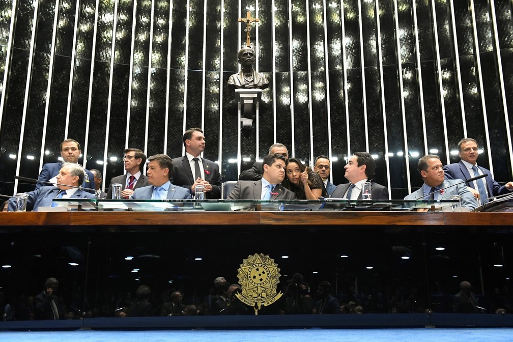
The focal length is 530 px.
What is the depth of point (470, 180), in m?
2.797
